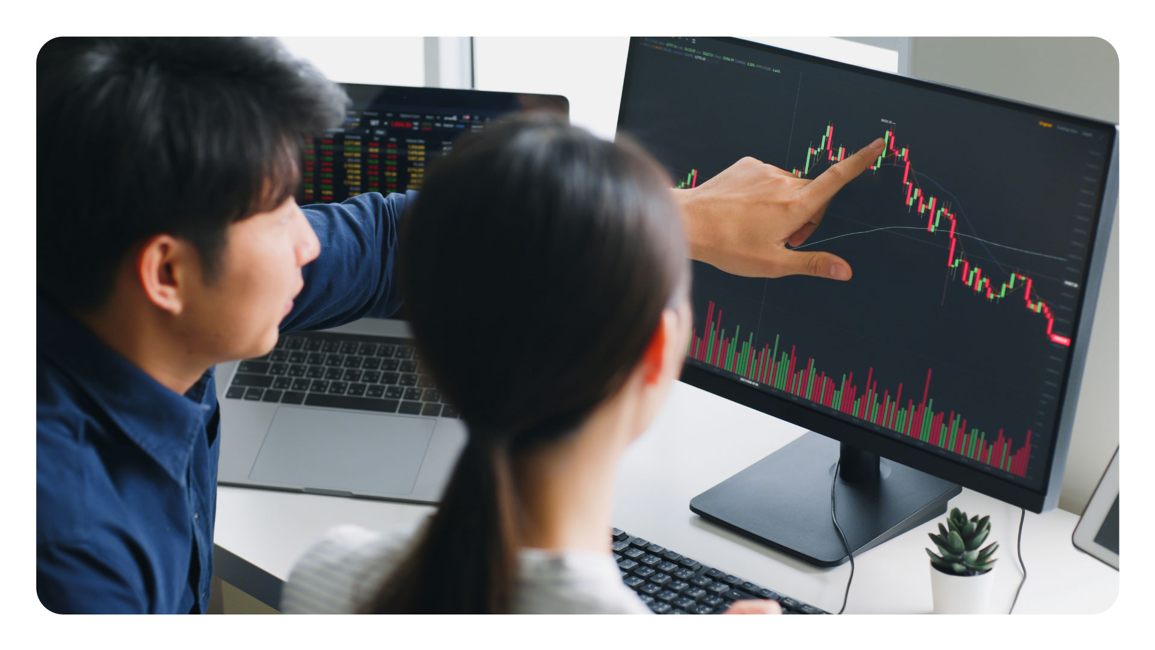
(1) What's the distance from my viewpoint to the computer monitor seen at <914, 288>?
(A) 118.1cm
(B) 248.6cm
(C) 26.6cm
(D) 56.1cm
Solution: (A) 118.1cm
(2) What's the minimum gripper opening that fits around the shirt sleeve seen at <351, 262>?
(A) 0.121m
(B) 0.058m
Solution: (A) 0.121m
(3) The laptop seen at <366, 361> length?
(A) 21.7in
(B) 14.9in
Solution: (B) 14.9in
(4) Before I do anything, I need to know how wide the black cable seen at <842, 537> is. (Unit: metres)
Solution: 0.004m
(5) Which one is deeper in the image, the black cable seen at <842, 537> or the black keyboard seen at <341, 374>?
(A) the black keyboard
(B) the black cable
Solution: (A) the black keyboard
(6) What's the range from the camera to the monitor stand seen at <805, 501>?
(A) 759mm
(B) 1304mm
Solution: (B) 1304mm
